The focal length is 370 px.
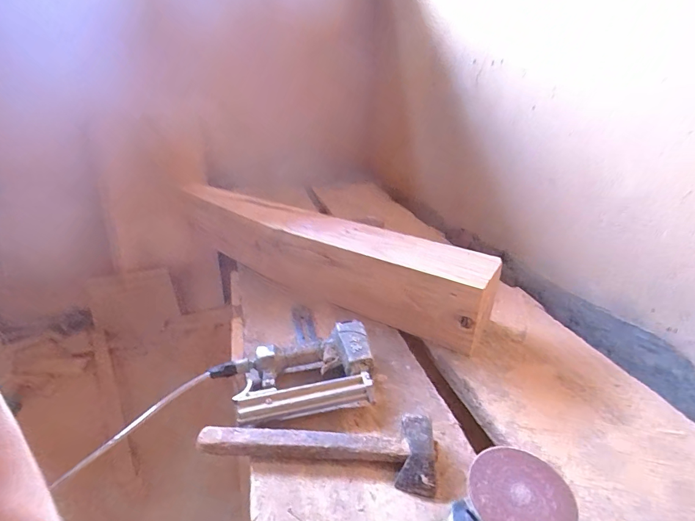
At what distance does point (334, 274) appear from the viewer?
2.747 feet

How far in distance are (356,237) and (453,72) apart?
1022 millimetres

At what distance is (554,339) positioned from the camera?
76.9 centimetres

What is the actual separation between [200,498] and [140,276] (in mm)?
1186

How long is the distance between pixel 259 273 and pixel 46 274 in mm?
1556

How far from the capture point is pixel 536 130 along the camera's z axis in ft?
3.795

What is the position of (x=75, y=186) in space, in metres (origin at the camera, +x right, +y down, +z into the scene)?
(-1.415, -0.383, 1.938)

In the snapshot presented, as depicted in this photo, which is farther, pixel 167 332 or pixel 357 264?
pixel 167 332

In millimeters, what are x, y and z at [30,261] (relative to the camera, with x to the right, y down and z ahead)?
(-1592, 5, 1870)

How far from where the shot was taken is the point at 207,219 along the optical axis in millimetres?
1140

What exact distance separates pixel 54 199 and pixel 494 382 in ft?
7.326

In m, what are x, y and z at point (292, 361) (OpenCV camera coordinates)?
(-0.096, 0.177, 0.651)

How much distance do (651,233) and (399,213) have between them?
3.125 feet

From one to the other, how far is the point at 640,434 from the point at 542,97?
0.860m

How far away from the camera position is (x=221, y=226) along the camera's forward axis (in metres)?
1.091

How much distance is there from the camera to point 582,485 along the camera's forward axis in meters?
0.484

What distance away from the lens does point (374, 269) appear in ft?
2.550

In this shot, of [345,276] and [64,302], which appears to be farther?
[64,302]

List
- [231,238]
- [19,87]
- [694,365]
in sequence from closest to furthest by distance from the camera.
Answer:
1. [694,365]
2. [231,238]
3. [19,87]

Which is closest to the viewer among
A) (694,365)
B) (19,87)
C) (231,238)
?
(694,365)

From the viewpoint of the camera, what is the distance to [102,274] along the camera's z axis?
1948 mm

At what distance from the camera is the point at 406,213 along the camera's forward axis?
156.9 cm

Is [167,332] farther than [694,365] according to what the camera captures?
Yes
